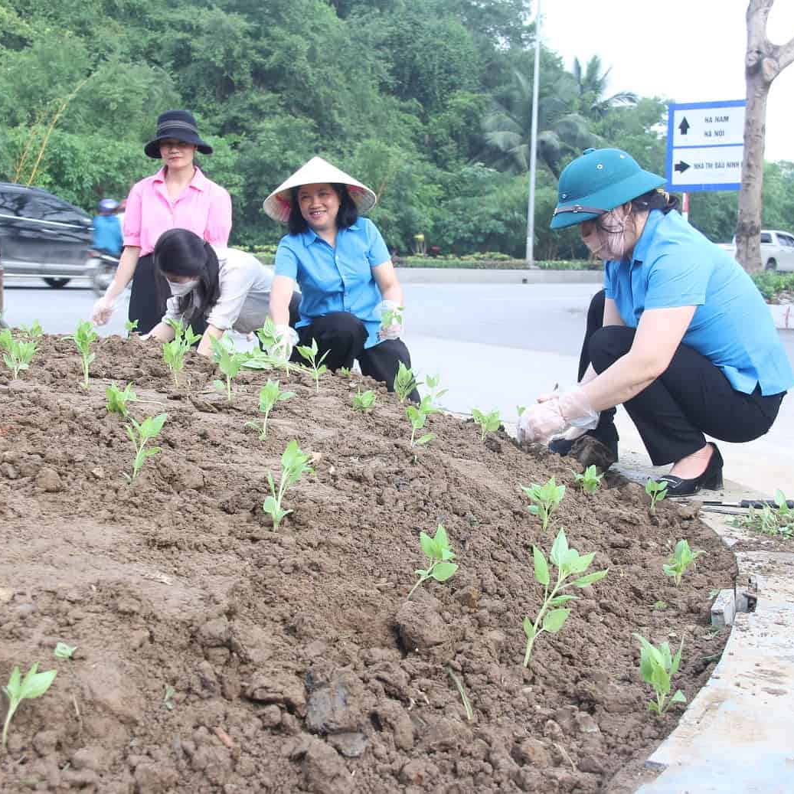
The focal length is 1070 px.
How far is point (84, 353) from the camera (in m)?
3.63
